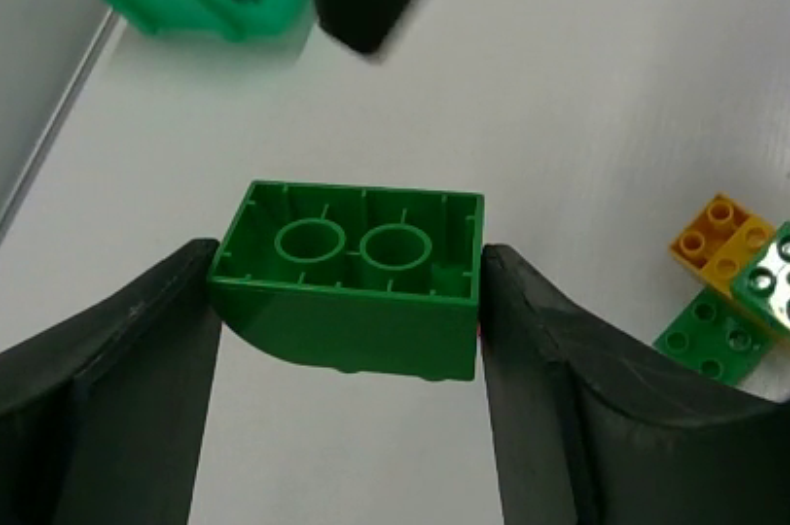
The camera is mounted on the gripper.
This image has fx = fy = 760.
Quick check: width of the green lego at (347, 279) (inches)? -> Around 1.8 in.
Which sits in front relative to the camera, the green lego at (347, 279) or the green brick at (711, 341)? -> The green lego.
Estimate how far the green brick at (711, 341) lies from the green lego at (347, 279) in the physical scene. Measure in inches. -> Around 8.3 in.
